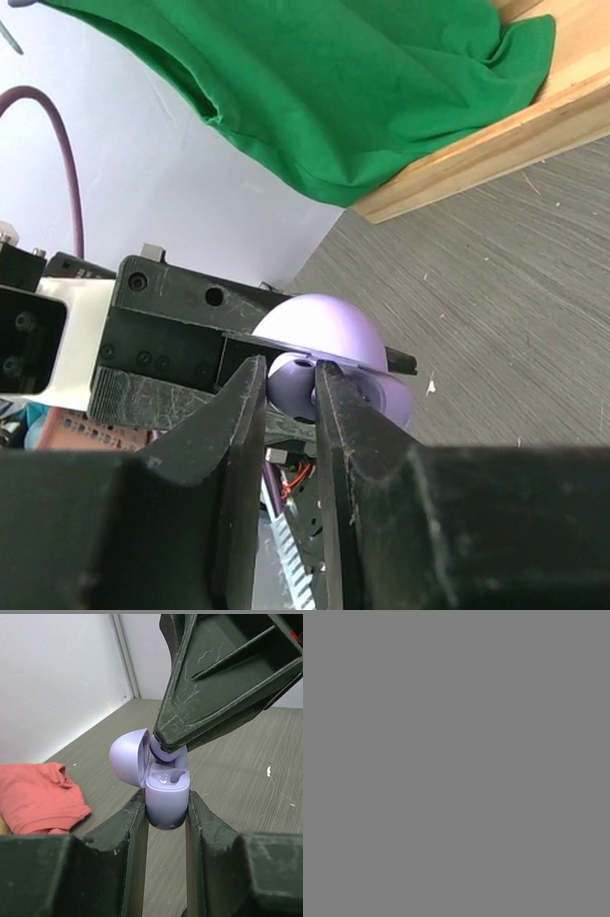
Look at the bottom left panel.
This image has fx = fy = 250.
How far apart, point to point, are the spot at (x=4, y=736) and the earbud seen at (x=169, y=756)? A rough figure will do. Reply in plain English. A straight line from the spot at (x=4, y=736) to the earbud seen at (x=169, y=756) would be 63 cm long.
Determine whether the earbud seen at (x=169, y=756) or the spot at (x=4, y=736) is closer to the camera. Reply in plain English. Comparing the earbud seen at (x=169, y=756) and the spot at (x=4, y=736), the smaller distance from the camera belongs to the earbud seen at (x=169, y=756).
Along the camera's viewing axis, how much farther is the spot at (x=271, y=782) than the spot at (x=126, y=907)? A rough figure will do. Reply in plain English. Taking the spot at (x=126, y=907) as the reference, the spot at (x=271, y=782) is farther away by 36 cm.
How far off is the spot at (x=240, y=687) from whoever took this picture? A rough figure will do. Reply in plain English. The camera sees the spot at (x=240, y=687) at a depth of 12 cm.
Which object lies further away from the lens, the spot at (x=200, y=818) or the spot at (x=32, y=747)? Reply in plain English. Given the spot at (x=200, y=818) and the spot at (x=32, y=747), the farther one from the lens is the spot at (x=32, y=747).
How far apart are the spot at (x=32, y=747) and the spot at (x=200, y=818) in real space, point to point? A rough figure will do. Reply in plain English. The spot at (x=32, y=747) and the spot at (x=200, y=818) are 69 cm apart.
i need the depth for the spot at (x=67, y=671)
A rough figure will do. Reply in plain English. From where the picture was taken, the spot at (x=67, y=671) is about 73 cm away.
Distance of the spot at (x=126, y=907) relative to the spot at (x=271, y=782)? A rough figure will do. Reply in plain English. In the real scene, the spot at (x=271, y=782) and the spot at (x=126, y=907) are separated by 42 cm, point to point.
